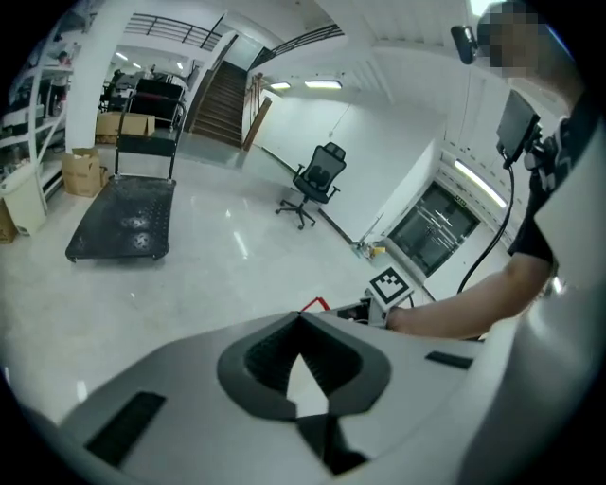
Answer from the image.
How much more distant from the viewpoint is point (x=260, y=158) than point (x=197, y=194)? Round it. Write numbers in words.
Answer: Five feet
How far away from the viewer does the office chair located at (x=318, y=181) sit? Round it. Write numbers in words.
Answer: Seven feet
camera to point (x=316, y=290) distance pls
Round it. Write numbers in words.
Answer: Four feet
How far is point (x=428, y=277) beyond point (x=195, y=134) as seen from the camera? Round it. Write numbers in words.
Answer: Five feet
From the camera, how far is point (x=320, y=199)? Round it. Write numbers in words.
Answer: Six feet
Please report the distance between the lens and point (x=382, y=196). Round it. Write numbers in words.
Answer: Seven feet
